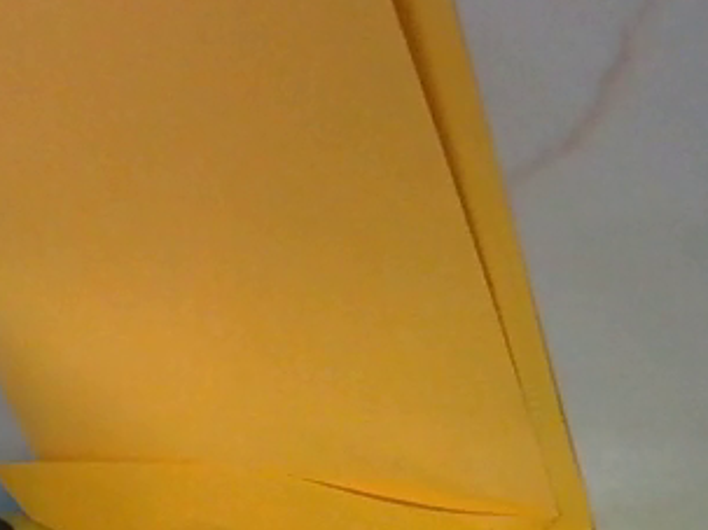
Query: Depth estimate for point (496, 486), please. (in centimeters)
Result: Maybe 8.6 centimeters.
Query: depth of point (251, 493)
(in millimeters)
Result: It's about 111 millimeters away.
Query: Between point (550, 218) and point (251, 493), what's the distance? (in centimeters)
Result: approx 5.8 centimeters
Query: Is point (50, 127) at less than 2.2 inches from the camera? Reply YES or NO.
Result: NO
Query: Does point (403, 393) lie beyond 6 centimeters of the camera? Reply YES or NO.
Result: YES
